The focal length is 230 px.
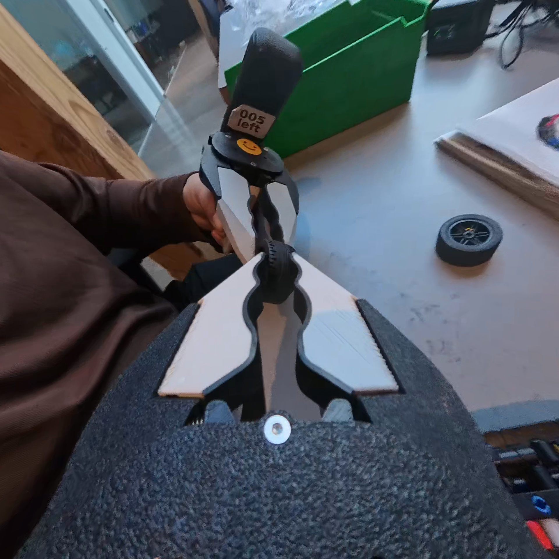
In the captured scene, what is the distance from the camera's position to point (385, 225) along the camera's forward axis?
0.261 metres

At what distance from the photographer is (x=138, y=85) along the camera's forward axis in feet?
11.692

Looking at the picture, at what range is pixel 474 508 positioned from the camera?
0.135 feet

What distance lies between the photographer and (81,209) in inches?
13.00

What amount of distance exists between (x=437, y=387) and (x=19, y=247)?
1.189 ft

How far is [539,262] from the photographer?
0.189m

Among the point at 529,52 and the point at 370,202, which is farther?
the point at 529,52

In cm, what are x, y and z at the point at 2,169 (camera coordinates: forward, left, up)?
(26.4, 31.2, 12.4)

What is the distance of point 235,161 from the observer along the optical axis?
0.212 m

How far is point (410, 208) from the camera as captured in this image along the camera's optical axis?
10.25 inches

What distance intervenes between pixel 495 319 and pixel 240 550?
225mm

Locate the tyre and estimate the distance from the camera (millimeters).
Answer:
(277, 273), 149 millimeters

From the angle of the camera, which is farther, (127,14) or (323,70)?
(127,14)

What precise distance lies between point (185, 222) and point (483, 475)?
0.348m

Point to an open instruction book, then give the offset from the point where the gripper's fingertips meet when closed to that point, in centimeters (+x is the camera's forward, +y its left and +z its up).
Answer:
(514, 157), offset (6.2, -21.5, 9.8)

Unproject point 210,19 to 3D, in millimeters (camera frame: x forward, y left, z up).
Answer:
(2242, 655, 2487)

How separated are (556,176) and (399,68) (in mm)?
248

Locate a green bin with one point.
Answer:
(348, 78)

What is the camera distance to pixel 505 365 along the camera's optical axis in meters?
0.165

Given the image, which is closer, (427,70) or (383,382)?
(383,382)
